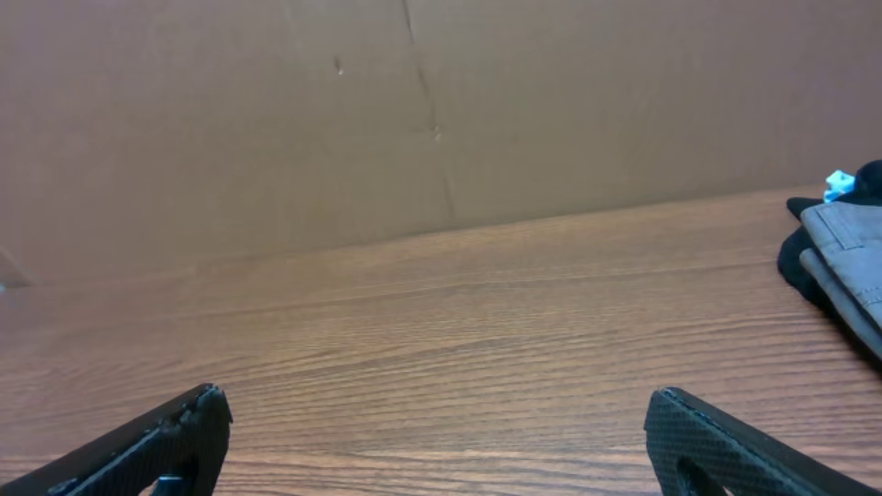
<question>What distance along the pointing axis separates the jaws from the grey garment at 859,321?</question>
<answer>0.180 metres</answer>
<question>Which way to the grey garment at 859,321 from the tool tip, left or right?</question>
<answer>Right</answer>
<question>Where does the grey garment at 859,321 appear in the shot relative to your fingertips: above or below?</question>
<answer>Above</answer>
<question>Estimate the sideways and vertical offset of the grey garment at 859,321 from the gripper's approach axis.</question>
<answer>Right 0.282 metres, down 0.098 metres</answer>
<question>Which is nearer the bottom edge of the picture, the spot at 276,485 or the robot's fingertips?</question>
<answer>The spot at 276,485</answer>
